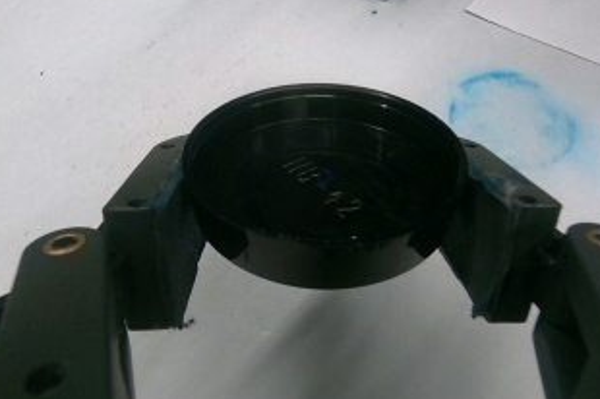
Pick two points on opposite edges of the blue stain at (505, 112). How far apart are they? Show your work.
Real size ≈ 4.7 cm
Endpoints: (459, 87), (571, 149)
Size in the image = √((571 - 459)² + (149 - 87)²) = 128 px
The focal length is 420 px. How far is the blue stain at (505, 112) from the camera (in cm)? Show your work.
Depth = focal length × real size / size in the image = 420 × 4.7 / 128 = 15.4 cm
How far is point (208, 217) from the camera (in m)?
0.08
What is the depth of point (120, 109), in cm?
18.9
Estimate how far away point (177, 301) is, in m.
0.08
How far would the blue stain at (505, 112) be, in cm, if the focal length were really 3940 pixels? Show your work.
Depth = focal length × real size / size in the image = 3940 × 4.7 / 128 = 144.7 cm
